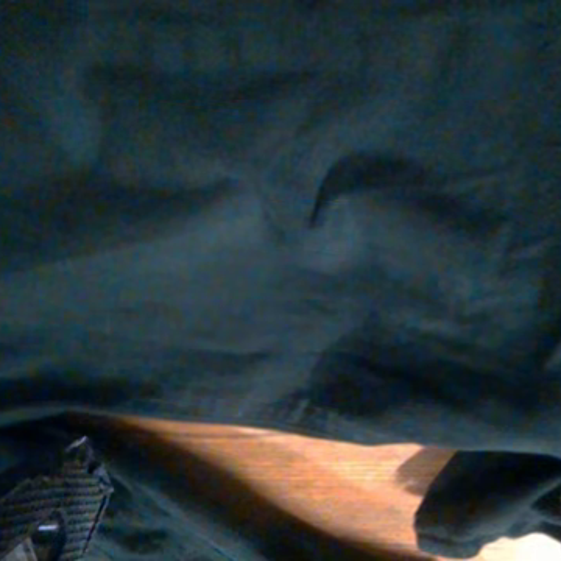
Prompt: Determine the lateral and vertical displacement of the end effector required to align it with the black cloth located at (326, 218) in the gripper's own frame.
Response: Jog 0.4 cm to the left and 0.2 cm up.

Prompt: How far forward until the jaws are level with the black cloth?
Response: The black cloth: 14.5 cm.

